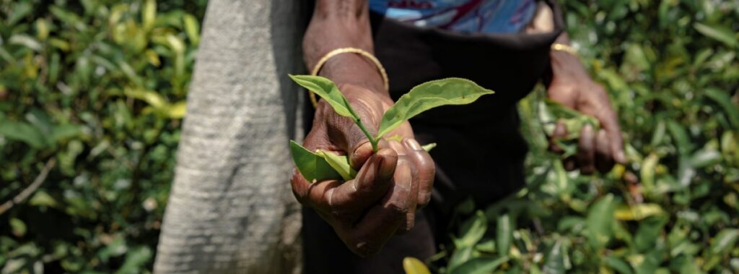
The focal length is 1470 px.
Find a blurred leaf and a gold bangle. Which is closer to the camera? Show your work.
Blurred leaf: at (600, 221), depth ≈ 154.3 cm
Gold bangle: at (347, 51), depth ≈ 111.9 cm
Comparison: 111.9 < 154.3
Closer to the camera: gold bangle
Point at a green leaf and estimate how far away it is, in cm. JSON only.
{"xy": [429, 100], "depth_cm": 94.2}
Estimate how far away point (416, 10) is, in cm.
123.4
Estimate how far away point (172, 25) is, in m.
1.896
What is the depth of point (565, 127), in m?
1.400
